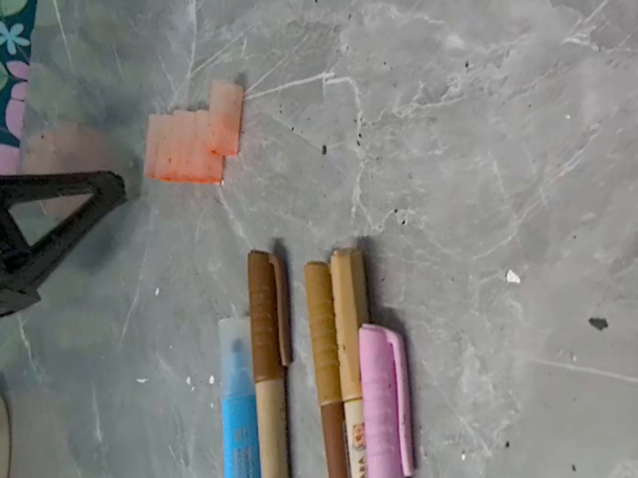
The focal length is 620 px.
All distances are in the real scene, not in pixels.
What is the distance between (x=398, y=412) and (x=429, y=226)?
66 millimetres

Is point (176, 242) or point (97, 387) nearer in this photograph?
point (176, 242)

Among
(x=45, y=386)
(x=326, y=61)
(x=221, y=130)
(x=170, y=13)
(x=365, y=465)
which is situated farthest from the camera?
(x=45, y=386)

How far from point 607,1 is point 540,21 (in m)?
0.03

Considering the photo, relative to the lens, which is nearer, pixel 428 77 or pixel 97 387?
pixel 428 77

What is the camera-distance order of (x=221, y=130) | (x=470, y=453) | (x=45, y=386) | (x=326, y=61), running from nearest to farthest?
1. (x=470, y=453)
2. (x=326, y=61)
3. (x=221, y=130)
4. (x=45, y=386)

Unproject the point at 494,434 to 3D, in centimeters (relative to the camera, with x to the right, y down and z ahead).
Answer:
(5.8, 6.1, 20.0)

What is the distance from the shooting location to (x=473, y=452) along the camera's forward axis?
0.681ft

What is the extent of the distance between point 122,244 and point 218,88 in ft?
0.55

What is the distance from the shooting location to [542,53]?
0.20 meters

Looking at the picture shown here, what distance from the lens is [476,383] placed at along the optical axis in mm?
210

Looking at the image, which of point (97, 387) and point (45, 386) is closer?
point (97, 387)

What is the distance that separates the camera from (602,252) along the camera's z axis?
172 millimetres

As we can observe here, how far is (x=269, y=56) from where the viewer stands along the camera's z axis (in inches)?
14.18

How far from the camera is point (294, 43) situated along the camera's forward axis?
1.111 ft

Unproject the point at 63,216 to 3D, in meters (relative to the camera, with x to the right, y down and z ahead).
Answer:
(-0.150, -0.013, 0.474)

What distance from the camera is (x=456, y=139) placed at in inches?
9.11

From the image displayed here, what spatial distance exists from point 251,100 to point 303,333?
134 millimetres

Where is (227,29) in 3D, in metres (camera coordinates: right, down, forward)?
(-0.047, -0.115, 0.406)

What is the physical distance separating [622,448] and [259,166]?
241 mm

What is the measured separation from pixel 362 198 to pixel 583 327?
0.12 m

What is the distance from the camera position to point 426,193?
0.794ft

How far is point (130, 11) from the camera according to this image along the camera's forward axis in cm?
55.3
